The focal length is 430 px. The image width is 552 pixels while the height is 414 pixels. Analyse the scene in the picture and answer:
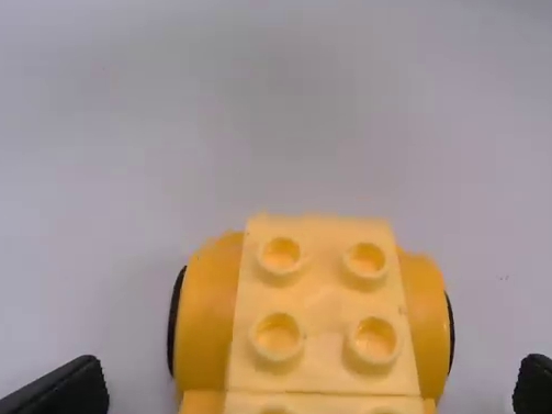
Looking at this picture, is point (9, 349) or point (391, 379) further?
point (9, 349)

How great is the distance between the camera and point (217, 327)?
0.08 metres

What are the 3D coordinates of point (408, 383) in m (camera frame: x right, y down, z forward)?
(0.022, 0.030, 0.069)

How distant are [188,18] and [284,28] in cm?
5.1

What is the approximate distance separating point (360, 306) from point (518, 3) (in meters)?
0.30

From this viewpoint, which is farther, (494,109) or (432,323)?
(494,109)

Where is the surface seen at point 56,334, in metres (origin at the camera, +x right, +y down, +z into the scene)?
(-0.056, 0.033, 0.113)

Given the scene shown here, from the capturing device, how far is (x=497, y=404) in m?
0.10

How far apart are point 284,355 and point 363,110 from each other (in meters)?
0.14

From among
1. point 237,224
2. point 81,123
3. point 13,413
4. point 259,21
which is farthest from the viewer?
point 259,21

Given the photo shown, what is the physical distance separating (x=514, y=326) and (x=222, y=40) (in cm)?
18.4

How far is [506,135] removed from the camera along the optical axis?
0.18m

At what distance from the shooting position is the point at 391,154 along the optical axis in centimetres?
17.0

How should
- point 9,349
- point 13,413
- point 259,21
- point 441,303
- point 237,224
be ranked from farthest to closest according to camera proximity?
point 259,21 > point 237,224 > point 9,349 > point 441,303 > point 13,413

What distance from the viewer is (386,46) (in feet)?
0.75

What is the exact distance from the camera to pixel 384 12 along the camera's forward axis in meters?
0.26

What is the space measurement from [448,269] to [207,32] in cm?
16.8

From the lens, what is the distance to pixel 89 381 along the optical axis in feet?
0.29

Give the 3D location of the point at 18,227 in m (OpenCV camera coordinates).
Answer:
(-0.078, 0.006, 0.135)

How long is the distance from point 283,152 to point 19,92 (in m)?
0.11

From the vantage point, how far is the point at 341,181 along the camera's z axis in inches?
6.20

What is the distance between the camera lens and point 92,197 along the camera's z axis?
145 millimetres
